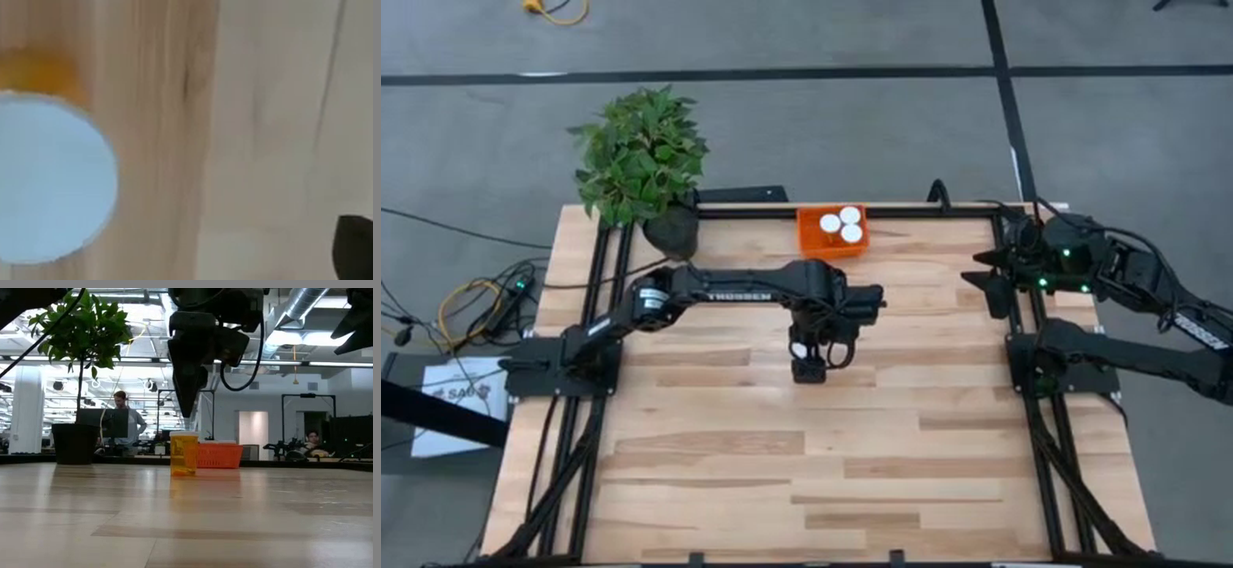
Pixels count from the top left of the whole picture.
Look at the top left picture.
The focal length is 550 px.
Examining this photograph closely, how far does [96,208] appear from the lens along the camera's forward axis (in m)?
0.137

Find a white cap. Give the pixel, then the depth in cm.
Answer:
(26,176), 12.9 cm

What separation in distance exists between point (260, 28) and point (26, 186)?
0.108 m

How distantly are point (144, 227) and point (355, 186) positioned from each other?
88 millimetres

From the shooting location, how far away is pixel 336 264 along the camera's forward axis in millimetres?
112

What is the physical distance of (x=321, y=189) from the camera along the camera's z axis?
23.1 centimetres

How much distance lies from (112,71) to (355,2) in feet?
0.294

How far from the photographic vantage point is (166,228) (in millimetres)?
221

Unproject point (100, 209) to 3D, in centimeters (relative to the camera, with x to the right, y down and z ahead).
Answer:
(-2.2, 1.8, 13.7)

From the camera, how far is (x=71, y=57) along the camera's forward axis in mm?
186

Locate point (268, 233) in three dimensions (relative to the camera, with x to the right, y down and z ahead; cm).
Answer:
(3.3, 3.9, 23.4)

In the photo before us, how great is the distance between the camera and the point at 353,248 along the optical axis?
0.104 metres

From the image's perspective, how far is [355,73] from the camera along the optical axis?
21.5 centimetres

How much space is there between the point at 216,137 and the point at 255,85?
0.079 feet

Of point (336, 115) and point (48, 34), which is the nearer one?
point (48, 34)

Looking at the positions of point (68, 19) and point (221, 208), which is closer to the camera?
point (68, 19)

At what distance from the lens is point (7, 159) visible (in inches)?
4.96

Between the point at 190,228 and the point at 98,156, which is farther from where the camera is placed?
the point at 190,228
